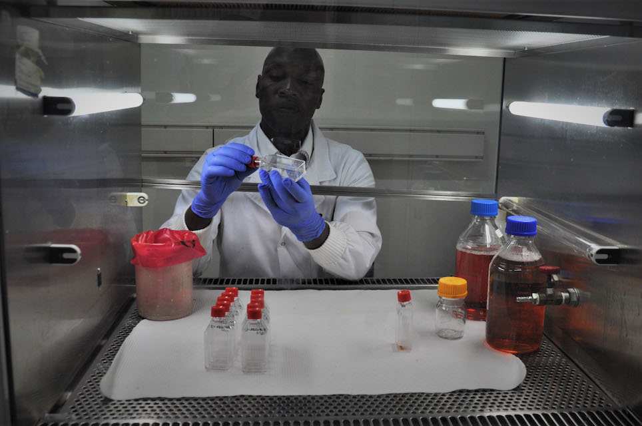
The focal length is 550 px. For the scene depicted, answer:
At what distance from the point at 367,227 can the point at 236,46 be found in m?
0.70

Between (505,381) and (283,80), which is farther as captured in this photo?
(283,80)

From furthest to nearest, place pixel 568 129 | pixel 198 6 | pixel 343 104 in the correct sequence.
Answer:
pixel 343 104 → pixel 568 129 → pixel 198 6

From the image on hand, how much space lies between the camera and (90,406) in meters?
0.99

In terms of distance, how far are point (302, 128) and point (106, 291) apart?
2.27ft

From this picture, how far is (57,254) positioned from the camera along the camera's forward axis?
1.01 meters

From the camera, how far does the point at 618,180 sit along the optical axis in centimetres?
110

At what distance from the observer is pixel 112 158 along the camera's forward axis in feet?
4.50

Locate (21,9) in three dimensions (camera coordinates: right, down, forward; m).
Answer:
(-0.49, -0.33, 0.88)

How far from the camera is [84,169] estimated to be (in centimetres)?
118

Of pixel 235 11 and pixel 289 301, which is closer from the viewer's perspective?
pixel 235 11

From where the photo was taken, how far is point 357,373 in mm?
1112

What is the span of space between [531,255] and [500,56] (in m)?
0.65

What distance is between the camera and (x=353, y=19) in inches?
43.8

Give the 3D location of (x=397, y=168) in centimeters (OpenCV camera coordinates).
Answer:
(23, -13, 162)

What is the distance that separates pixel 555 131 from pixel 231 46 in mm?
872

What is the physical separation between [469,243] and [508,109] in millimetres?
453

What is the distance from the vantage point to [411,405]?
3.31 feet

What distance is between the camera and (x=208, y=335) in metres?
1.12

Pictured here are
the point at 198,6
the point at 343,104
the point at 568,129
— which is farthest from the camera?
the point at 343,104

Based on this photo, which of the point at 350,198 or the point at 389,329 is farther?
the point at 350,198

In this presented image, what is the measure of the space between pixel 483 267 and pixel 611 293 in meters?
0.37

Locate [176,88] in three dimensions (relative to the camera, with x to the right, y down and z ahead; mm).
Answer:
(-408, -350, 1537)
